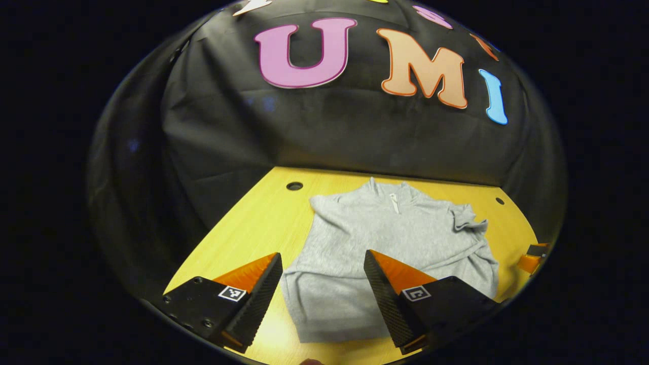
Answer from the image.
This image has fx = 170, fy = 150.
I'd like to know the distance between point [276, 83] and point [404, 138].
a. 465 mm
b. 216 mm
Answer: a
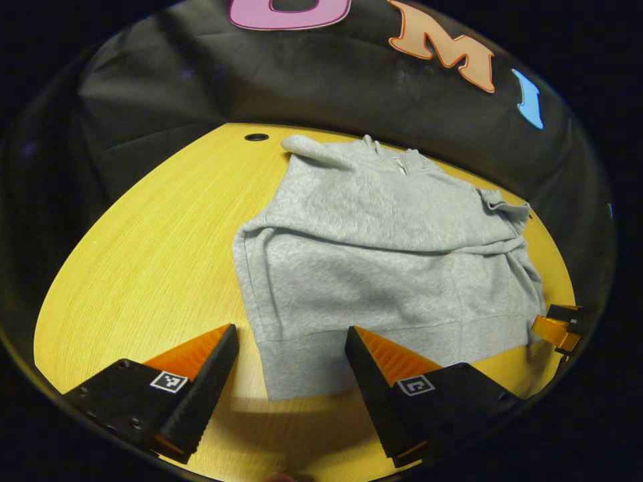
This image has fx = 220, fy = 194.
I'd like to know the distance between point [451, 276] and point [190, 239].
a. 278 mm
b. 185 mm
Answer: a
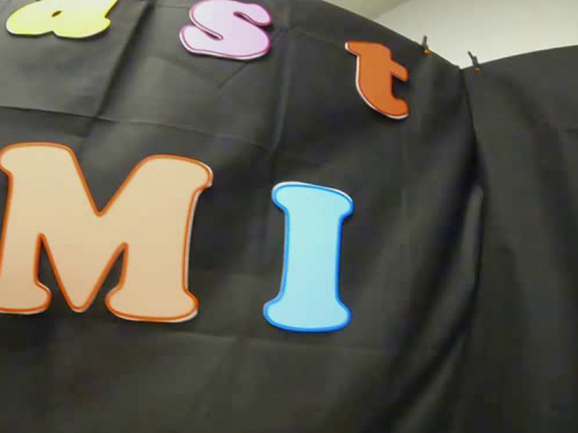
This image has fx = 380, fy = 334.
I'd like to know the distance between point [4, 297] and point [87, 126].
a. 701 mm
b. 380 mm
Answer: b
